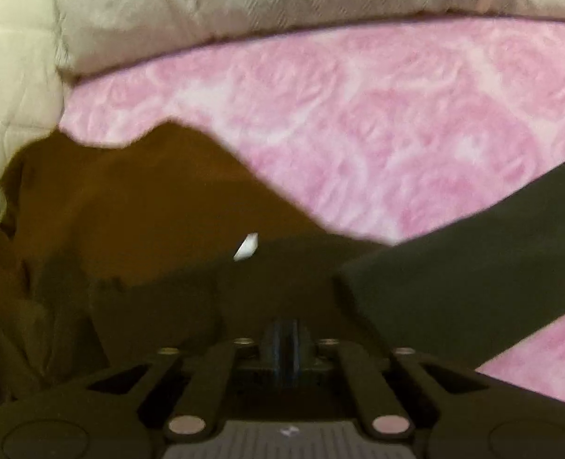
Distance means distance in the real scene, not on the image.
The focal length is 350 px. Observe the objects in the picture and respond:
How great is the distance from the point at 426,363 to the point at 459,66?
15.76 inches

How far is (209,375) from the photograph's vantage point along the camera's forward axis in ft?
0.272

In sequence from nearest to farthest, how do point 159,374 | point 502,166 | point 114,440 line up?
point 114,440, point 159,374, point 502,166

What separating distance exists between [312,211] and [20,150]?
16.52 inches

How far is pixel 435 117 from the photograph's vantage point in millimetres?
334

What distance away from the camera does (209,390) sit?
2.98 inches

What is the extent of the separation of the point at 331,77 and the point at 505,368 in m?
0.342

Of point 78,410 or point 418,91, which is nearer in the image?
point 78,410

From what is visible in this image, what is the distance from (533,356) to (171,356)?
0.261 metres

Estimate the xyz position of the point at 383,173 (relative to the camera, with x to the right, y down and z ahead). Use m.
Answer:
(0.093, -0.052, 0.317)

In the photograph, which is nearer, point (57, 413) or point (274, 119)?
point (57, 413)

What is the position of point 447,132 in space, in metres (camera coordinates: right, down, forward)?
(0.165, -0.099, 0.324)

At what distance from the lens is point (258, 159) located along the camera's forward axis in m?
0.348

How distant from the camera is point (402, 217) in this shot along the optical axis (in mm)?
294

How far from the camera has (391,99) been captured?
355mm

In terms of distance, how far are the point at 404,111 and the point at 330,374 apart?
319 millimetres

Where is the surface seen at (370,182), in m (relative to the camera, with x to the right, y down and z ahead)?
(0.080, -0.043, 0.315)

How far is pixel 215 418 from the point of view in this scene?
2.53 inches

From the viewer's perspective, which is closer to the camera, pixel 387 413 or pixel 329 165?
pixel 387 413

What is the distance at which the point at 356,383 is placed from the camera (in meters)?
0.079

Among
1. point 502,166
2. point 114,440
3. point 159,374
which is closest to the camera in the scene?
point 114,440

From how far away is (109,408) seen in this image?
0.209 feet

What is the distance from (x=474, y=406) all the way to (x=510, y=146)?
1.083ft
